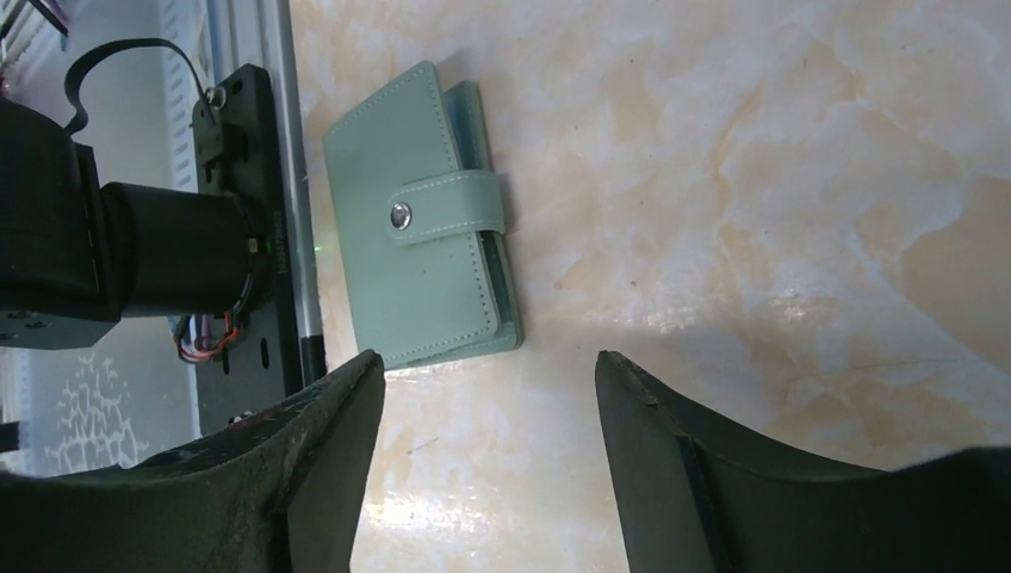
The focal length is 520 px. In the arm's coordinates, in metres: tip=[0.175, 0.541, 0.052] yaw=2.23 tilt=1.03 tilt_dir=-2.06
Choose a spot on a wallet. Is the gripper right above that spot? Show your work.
Wallet: at (415, 185)
Where the gripper would land: (551, 352)
Gap right in the picture ≈ -0.043 m
Gap up in the picture ≈ 0.059 m
Picture right, in the arm's axes = (cos(yaw), sin(yaw)) = (cos(2.23), sin(2.23)) = (-0.612, 0.790)
Picture up, in the arm's axes = (-sin(yaw), cos(yaw)) = (-0.790, -0.612)
Move = gap right × picture right + gap up × picture up = -0.043 × (-0.612, 0.790) + 0.059 × (-0.790, -0.612) = (-0.020, -0.070) m
Goal = tip + move = (0.175, 0.541) + (-0.020, -0.070) = (0.155, 0.471) m
Distance to move = √((-0.020)² + (-0.070)²) = 0.073 m
Lined up (within 0.02 m)? 0.073 ≥ 0.02, so no
